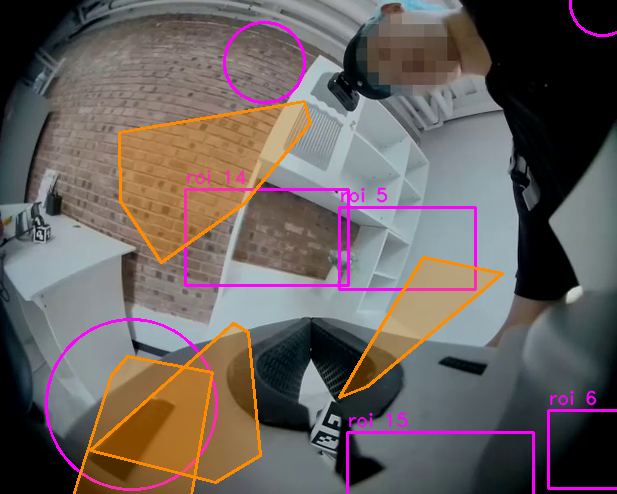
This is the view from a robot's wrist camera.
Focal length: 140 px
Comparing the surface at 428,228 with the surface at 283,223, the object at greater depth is the surface at 428,228.
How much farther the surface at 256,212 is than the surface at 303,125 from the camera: 28.6 cm.
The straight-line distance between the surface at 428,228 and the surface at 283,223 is 120.3 cm.
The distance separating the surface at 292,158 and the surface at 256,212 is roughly 37.5 cm.
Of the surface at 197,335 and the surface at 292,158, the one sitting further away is the surface at 197,335.
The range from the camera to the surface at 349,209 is 66.9 cm.
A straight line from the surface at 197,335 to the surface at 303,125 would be 113.2 cm long.
